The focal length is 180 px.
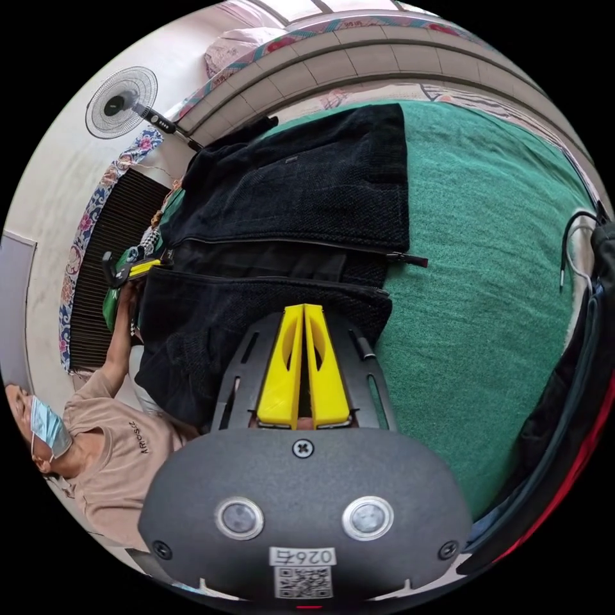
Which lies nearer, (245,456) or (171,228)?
(245,456)

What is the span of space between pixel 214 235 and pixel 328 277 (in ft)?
0.929

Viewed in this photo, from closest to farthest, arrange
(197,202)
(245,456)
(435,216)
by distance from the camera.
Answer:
(245,456) < (435,216) < (197,202)

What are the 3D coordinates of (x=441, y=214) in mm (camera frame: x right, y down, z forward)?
(150, -111, 150)

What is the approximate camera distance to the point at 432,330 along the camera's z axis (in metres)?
0.145

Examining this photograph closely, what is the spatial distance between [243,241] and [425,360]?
0.987 feet

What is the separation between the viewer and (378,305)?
15.7 centimetres

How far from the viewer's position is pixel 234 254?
0.951 ft

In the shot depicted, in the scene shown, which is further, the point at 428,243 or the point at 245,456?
the point at 428,243

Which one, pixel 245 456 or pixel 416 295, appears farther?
pixel 416 295

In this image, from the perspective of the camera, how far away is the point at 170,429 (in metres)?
0.361

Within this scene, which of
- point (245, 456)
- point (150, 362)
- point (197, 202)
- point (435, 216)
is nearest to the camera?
point (245, 456)

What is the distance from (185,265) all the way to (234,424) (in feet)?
1.438

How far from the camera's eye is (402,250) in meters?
0.159

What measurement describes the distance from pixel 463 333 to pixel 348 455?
164 mm

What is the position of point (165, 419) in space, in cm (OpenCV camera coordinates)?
(-43.9, 32.6, 39.4)

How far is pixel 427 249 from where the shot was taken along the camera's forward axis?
0.155 m

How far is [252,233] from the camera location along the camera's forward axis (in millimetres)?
262

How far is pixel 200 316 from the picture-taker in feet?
1.014

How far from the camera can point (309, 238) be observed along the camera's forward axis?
0.202m

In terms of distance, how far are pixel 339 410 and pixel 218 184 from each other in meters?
0.547

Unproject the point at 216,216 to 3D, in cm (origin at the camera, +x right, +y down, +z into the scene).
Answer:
(-20.2, -21.7, 33.7)

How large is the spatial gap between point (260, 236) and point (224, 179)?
28.6 cm
